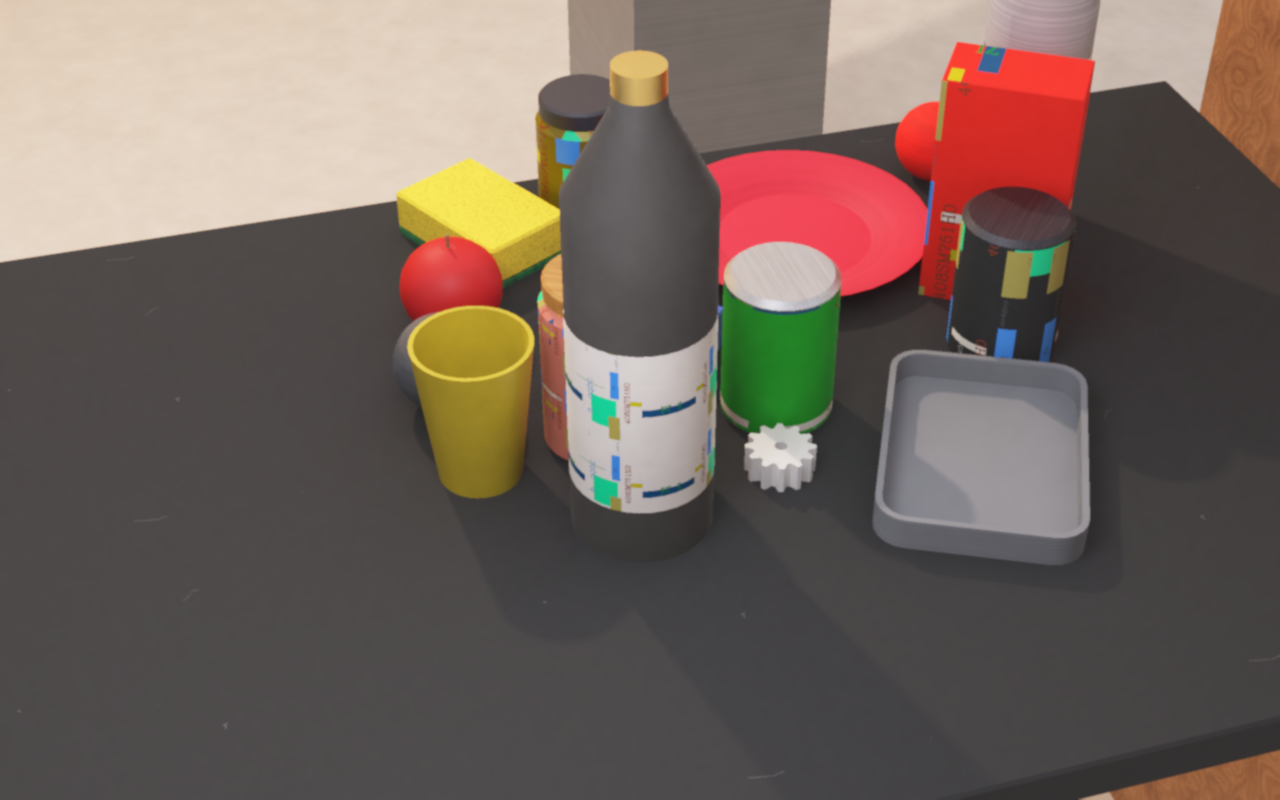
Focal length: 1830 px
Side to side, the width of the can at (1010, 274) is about 7.2 cm.
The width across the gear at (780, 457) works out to 4.4 cm.
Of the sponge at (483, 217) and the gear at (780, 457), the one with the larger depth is the sponge.
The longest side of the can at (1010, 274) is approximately 11.4 cm.
